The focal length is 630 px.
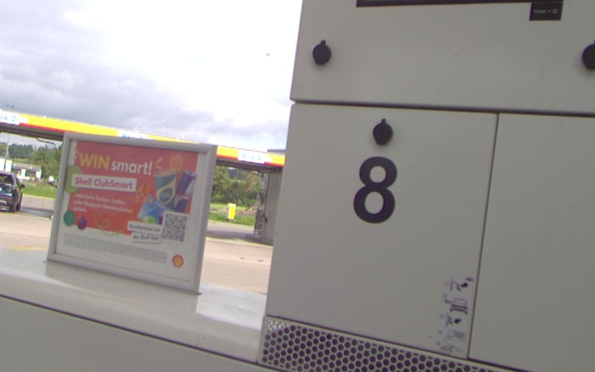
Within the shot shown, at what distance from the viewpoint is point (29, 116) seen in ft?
74.5

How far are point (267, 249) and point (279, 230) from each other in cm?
359

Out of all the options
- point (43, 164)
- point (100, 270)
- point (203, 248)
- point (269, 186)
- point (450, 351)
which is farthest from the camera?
point (269, 186)

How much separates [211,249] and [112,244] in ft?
16.2

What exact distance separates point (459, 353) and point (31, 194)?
3603 centimetres

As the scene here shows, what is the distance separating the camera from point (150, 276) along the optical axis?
13.1 metres

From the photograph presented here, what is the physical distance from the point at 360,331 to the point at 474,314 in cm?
686

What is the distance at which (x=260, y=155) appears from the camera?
85.0 feet

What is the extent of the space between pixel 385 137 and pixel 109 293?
84.9 ft

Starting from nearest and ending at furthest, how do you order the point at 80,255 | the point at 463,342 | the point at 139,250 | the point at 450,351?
the point at 450,351 → the point at 463,342 → the point at 80,255 → the point at 139,250

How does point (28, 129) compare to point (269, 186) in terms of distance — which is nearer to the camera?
point (28, 129)

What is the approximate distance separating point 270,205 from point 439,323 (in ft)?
62.2

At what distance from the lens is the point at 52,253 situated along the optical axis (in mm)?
14011

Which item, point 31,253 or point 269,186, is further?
point 269,186

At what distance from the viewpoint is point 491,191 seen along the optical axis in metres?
25.7

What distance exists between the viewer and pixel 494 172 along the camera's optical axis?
25.8 m

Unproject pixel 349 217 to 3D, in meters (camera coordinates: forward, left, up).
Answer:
(27.68, -2.15, -1.31)

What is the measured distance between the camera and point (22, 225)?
1974 centimetres

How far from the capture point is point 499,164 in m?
26.0

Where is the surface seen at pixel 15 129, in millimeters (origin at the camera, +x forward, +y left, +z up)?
(25180, 11781, 2277)

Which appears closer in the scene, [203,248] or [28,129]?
[203,248]

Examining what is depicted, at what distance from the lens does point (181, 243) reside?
22330mm

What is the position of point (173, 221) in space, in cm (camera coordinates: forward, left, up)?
(2658, 530, -147)
